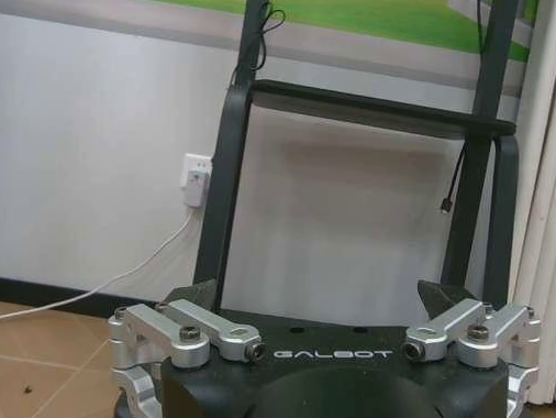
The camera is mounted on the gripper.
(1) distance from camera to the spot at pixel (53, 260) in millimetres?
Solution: 1073
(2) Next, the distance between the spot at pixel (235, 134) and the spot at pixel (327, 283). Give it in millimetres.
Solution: 480
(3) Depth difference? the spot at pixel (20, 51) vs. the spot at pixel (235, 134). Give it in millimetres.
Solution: 252
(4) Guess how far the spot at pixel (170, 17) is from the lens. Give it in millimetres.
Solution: 987
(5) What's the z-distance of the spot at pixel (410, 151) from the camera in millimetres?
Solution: 1013
